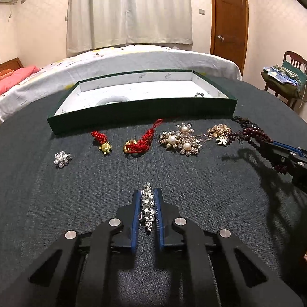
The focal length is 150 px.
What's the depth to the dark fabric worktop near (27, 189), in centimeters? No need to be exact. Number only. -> 13
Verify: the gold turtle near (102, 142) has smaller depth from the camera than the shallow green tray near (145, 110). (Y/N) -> Y.
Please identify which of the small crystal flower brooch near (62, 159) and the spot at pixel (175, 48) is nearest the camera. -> small crystal flower brooch near (62, 159)
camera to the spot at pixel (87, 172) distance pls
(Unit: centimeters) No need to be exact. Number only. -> 15
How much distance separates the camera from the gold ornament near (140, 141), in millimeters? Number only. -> 170
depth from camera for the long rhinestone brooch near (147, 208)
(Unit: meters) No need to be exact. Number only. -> 0.11
